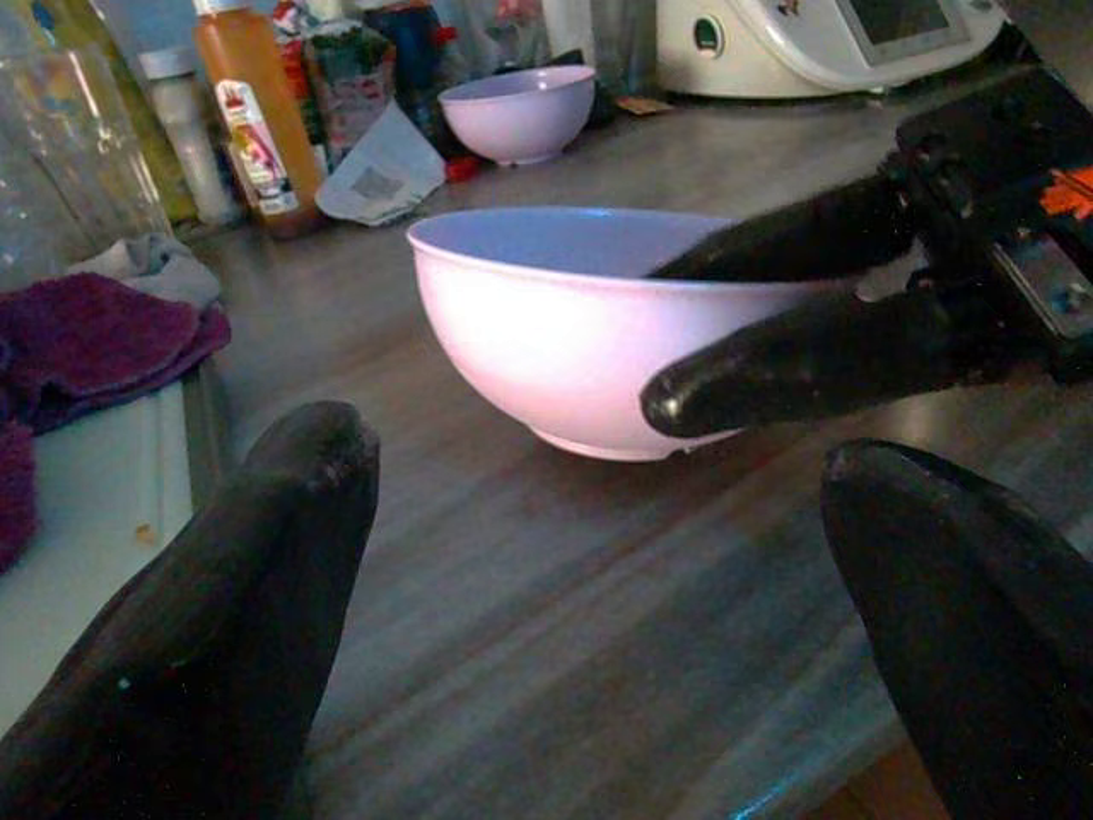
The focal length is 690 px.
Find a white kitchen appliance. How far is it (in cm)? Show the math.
Location: (760, 50)
Edges: (658, 49), (984, 49)
Size in the image = 984 - 658 = 326 px
Real size ~ 29.6 cm
Distance from the camera = focal length * real size / size in the image = 690 * 29.6 / 326 = 62.7 cm
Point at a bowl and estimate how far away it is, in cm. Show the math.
Location: (518, 118)
Edges: (452, 127), (590, 108)
Size in the image = sqrt((590 - 452)**2 + (127 - 108)**2) = 139 px
Real size ~ 11.9 cm
Distance from the camera = focal length * real size / size in the image = 690 * 11.9 / 139 = 59.1 cm
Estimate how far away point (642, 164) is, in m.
0.55
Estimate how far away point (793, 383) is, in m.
0.15
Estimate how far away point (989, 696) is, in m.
0.07
